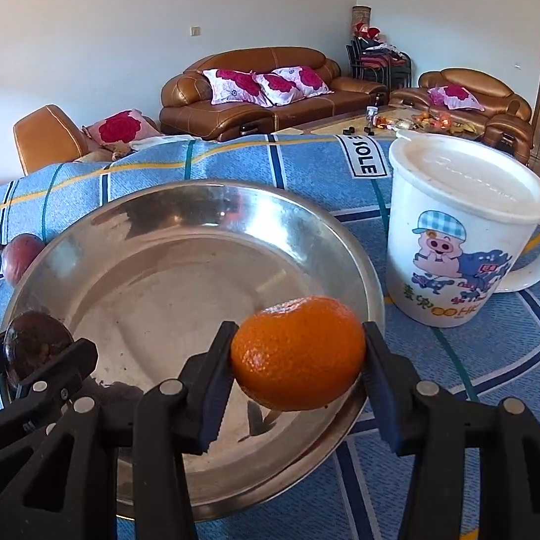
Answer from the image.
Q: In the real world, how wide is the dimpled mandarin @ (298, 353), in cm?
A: 4.4
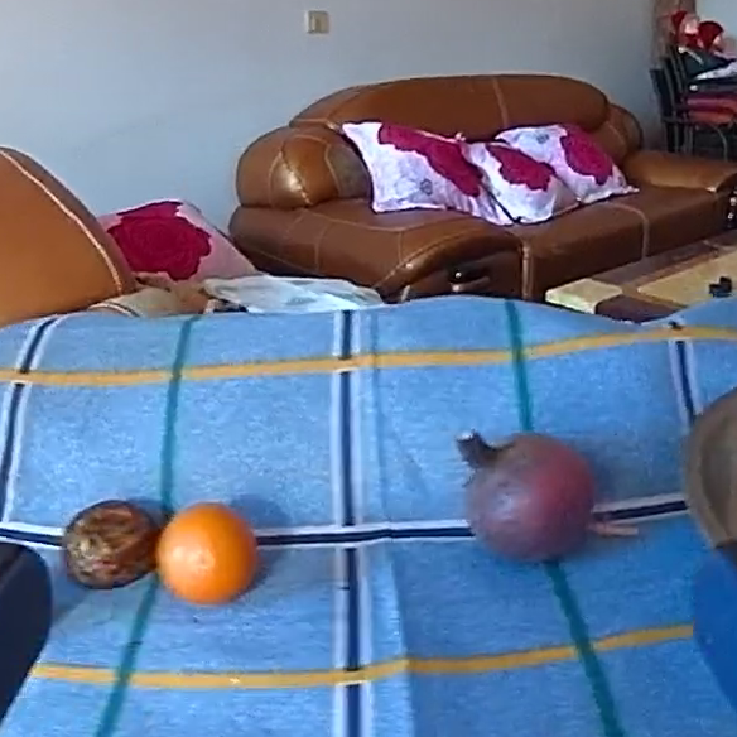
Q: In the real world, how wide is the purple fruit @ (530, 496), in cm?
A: 5.0
